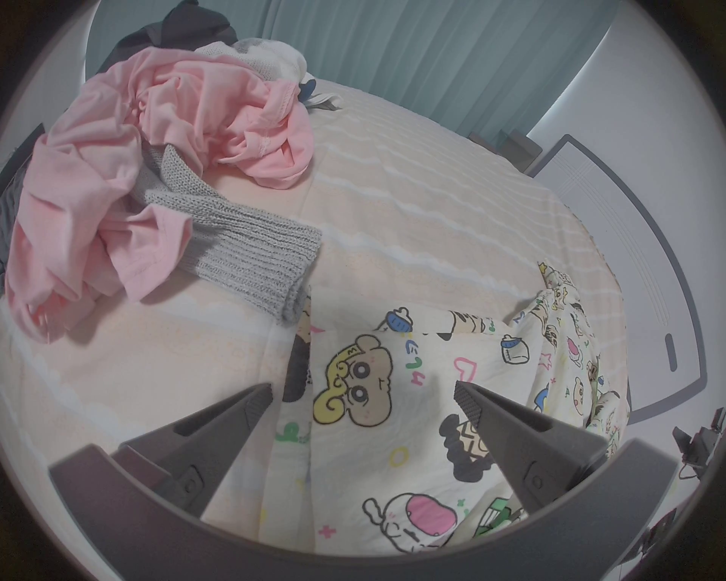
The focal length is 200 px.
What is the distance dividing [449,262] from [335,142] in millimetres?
225

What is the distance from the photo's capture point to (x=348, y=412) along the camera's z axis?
8.6 cm

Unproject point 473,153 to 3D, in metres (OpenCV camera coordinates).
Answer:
(0.434, -0.537, 0.605)

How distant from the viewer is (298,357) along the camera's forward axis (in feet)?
0.31

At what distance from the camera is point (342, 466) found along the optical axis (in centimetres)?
7.4

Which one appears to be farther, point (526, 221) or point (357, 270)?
point (526, 221)

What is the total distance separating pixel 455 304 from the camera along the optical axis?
152mm

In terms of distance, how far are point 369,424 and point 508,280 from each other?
230mm

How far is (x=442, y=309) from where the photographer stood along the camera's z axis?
0.14m

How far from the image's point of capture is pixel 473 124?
0.98 meters

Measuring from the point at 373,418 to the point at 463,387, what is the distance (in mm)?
48

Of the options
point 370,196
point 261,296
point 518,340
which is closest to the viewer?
point 261,296

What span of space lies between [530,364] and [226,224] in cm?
24.5

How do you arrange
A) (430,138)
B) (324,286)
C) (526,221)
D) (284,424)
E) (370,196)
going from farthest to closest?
(430,138)
(526,221)
(370,196)
(324,286)
(284,424)

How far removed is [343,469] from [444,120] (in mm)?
1554

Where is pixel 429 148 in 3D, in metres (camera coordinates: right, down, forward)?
(0.155, -0.330, 0.380)

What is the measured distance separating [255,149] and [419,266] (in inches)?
6.76

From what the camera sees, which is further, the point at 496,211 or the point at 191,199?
the point at 496,211

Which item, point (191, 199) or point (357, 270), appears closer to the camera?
point (191, 199)

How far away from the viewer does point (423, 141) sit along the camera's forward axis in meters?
0.40

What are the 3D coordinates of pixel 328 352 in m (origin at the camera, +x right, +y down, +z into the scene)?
(-0.017, 0.031, 0.096)

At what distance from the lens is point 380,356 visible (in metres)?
0.10

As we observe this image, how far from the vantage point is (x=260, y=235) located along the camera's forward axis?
10.4 cm
